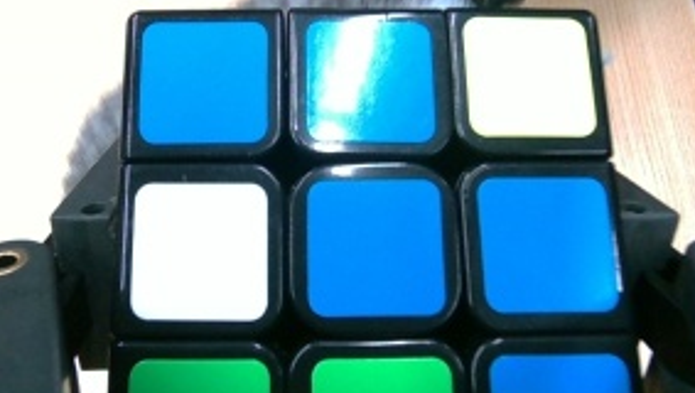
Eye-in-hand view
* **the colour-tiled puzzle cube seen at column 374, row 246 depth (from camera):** 7.4 centimetres.
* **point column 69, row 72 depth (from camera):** 27.4 centimetres.
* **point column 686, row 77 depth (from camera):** 23.6 centimetres.
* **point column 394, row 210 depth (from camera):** 7.5 centimetres.
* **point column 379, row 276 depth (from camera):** 7.3 centimetres.
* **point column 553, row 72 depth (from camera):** 8.0 centimetres.
